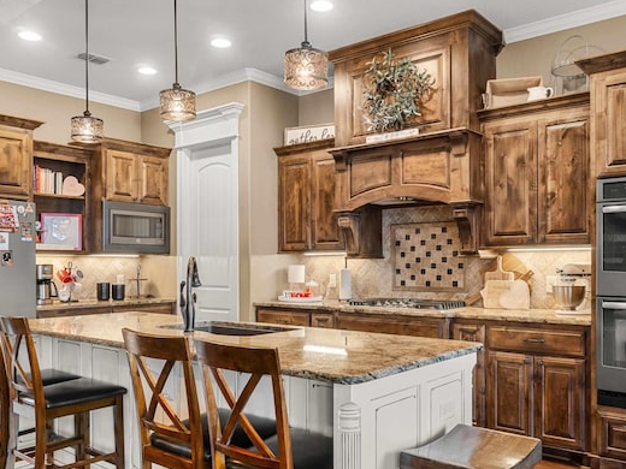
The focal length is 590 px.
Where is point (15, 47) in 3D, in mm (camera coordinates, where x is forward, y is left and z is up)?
(5058, 2480, 1557)

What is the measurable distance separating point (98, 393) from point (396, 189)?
264 centimetres

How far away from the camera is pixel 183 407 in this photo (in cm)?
285

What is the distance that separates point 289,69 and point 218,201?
3236 millimetres

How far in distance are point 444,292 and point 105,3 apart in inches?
133

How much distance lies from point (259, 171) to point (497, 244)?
2.39m

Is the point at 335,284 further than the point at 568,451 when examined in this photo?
Yes

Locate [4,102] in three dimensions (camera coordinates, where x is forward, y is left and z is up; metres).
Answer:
(5.67, 2.89, 1.23)

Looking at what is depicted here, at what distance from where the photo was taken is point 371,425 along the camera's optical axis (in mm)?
1980

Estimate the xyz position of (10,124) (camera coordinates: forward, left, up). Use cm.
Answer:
(489, 244, 89)

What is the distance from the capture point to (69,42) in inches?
194

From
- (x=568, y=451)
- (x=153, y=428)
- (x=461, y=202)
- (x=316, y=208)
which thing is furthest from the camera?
(x=316, y=208)

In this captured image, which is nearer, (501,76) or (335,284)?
(501,76)

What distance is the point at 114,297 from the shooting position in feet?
19.7

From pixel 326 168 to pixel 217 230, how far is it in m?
1.33

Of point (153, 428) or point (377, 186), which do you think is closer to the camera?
point (153, 428)

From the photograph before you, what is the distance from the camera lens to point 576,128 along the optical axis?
3.94 metres

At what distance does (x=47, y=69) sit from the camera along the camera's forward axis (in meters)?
5.58

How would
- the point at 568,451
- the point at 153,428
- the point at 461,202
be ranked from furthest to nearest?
the point at 461,202 > the point at 568,451 > the point at 153,428

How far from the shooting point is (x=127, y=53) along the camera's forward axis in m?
5.18

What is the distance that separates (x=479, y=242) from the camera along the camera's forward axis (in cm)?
440

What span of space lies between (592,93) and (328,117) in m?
2.74

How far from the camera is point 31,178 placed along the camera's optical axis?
5.01 metres
